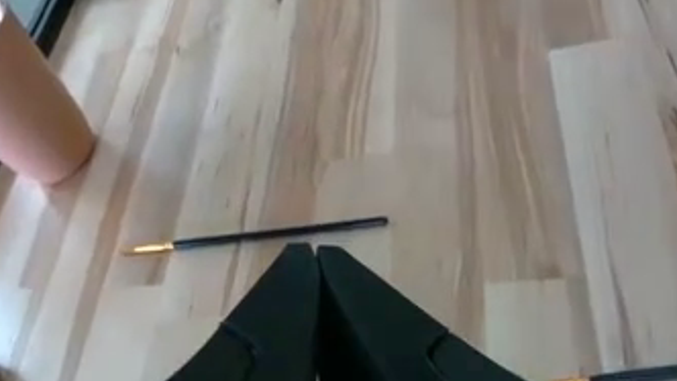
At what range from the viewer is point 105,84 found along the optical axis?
1.700 feet

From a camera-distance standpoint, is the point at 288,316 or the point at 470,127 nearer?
the point at 288,316

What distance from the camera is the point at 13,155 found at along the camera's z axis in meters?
0.430

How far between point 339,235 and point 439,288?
64 mm

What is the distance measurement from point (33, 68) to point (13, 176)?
12.0 centimetres

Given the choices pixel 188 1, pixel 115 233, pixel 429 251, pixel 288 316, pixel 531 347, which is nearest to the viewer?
pixel 288 316

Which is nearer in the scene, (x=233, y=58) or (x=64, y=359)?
(x=64, y=359)

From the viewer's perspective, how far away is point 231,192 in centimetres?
40.5

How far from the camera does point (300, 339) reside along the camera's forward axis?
7.3cm

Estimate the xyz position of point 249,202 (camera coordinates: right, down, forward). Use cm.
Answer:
(-5.4, 0.7, 39.5)

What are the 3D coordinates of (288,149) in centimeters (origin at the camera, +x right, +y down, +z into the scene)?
(-3.2, -2.5, 41.1)

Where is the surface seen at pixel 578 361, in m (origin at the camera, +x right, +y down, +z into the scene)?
(0.097, 0.070, 0.287)

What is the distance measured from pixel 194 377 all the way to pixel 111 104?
0.475m

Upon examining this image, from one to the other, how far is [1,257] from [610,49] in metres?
0.407

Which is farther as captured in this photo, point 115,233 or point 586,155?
point 115,233

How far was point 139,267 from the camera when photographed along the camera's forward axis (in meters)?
0.392

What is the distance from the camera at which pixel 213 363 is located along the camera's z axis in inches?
2.63

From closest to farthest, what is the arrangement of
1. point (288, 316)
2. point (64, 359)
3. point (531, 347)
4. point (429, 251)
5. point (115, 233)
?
point (288, 316)
point (531, 347)
point (429, 251)
point (64, 359)
point (115, 233)

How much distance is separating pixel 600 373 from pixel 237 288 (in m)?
0.181

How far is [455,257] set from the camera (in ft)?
1.087

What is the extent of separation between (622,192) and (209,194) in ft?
0.753

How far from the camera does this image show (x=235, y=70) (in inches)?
18.64

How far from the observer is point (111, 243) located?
411mm
